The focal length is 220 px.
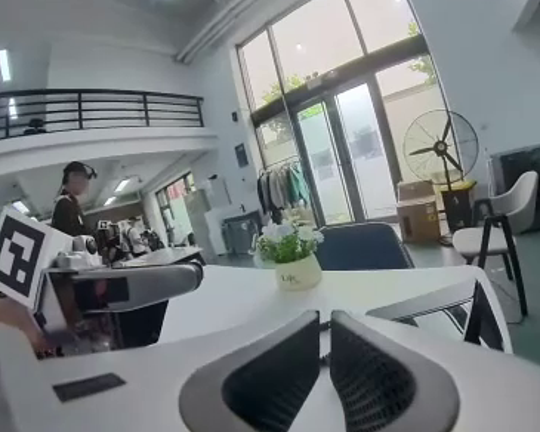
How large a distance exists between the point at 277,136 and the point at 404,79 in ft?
8.16

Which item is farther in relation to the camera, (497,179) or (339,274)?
(497,179)

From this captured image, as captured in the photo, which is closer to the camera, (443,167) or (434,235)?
(443,167)

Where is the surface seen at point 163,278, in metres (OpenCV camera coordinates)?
(-0.091, 0.053, 0.187)

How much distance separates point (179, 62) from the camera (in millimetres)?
4649

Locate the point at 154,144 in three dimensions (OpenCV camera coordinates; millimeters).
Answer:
(-2312, -1364, 4265)

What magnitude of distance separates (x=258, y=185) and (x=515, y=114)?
4106mm

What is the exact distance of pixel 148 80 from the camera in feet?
13.73

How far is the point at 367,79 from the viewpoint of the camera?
2884 millimetres

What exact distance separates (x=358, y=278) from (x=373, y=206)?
320.0 centimetres

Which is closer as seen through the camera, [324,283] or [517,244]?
[324,283]

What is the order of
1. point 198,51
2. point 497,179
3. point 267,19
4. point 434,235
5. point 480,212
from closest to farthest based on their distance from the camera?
point 480,212, point 497,179, point 434,235, point 267,19, point 198,51

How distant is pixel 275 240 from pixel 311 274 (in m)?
0.13

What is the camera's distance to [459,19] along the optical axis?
158.0 cm

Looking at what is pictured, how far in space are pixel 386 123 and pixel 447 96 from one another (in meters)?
0.98

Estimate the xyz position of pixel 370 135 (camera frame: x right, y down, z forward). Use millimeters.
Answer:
(1525, -1273, 3106)

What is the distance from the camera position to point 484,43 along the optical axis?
4.846 ft

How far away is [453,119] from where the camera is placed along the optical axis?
188.4 cm

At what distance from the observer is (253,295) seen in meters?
0.63

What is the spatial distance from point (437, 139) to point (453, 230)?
3.836ft

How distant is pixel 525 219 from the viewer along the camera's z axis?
25.85 inches

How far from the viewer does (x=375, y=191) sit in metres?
3.28

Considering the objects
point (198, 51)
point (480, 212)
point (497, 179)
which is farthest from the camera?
point (198, 51)
